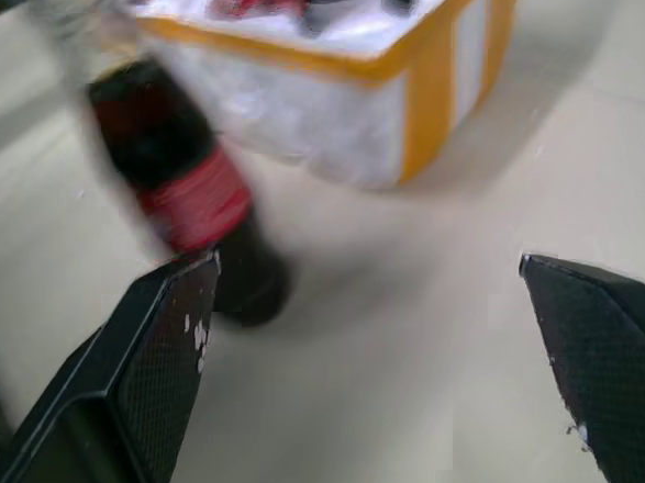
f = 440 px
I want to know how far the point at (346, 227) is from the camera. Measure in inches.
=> around 10.5 in
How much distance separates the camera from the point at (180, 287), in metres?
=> around 0.077 m
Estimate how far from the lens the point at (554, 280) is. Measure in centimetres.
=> around 9.0 cm
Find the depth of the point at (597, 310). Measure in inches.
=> around 3.0 in
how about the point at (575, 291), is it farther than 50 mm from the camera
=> yes
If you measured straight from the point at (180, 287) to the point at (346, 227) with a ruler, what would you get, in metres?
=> around 0.195 m
